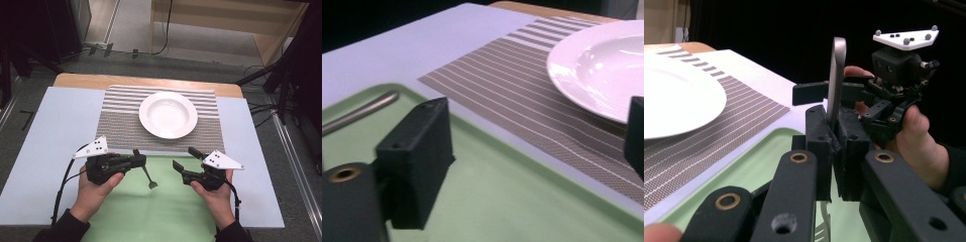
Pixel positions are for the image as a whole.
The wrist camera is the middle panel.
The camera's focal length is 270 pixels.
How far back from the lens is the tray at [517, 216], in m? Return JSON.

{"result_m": 0.179}

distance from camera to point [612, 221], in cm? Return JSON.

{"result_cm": 16.0}

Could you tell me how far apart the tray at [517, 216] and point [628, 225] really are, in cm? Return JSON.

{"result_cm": 6.9}

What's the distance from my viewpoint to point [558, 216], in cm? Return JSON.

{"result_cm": 17.3}

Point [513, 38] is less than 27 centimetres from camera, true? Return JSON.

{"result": false}

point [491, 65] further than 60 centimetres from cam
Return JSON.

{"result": false}

